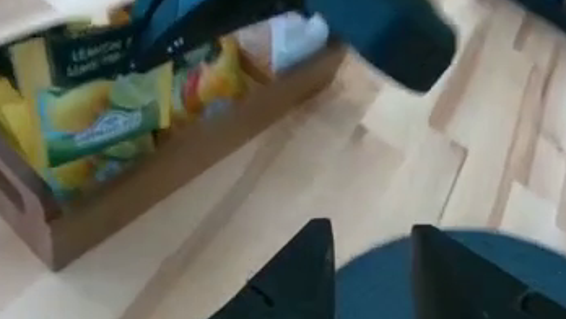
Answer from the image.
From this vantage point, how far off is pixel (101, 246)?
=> 294 mm, roughly.
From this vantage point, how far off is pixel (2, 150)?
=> 243 mm, roughly.
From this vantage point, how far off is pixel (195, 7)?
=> 210 mm, roughly.
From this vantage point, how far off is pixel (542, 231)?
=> 393 mm, roughly.
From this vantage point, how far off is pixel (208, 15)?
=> 218 mm, roughly.
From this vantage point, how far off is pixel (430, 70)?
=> 183 mm, roughly.
